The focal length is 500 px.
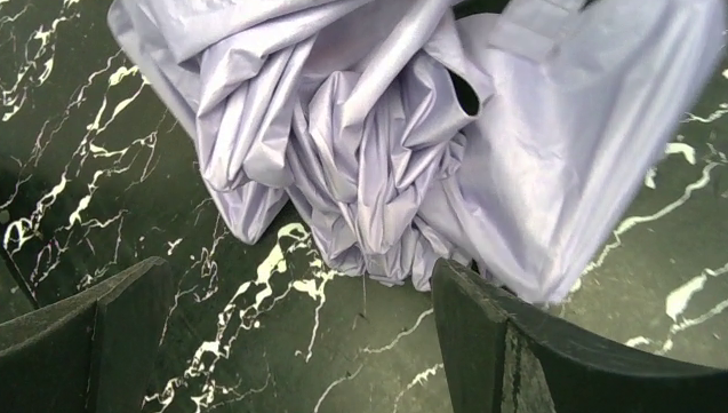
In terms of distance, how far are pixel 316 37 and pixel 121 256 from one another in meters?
0.27

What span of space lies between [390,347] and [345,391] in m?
0.04

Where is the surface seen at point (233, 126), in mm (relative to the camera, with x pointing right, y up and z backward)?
(-52, 32, -195)

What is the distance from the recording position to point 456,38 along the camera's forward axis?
21.1 cm

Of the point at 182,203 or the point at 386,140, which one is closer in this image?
the point at 386,140

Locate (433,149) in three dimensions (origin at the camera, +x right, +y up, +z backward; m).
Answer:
(0.030, 0.025, -0.223)

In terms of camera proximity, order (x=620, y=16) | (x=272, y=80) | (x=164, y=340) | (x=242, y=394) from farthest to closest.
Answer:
(x=164, y=340), (x=242, y=394), (x=620, y=16), (x=272, y=80)

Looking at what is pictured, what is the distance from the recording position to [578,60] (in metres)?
0.23

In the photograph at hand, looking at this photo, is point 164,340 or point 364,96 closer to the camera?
point 364,96

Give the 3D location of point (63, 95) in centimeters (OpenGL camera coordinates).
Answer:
(-26.9, 9.9, -42.1)

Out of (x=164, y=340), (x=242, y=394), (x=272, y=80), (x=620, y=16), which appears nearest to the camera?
(x=272, y=80)

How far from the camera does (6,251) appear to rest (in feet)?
1.37

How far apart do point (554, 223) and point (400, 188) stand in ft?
0.22

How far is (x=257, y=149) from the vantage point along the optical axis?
196 mm

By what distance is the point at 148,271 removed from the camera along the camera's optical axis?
0.415 feet

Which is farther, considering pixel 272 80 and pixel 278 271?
pixel 278 271

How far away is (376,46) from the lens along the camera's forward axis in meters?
0.21

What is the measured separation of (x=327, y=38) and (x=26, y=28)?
405mm

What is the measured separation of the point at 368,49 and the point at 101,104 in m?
0.30

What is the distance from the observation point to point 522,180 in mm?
222

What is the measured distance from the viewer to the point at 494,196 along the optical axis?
0.23 m

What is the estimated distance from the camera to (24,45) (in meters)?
0.45

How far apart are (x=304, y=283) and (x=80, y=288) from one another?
0.20m
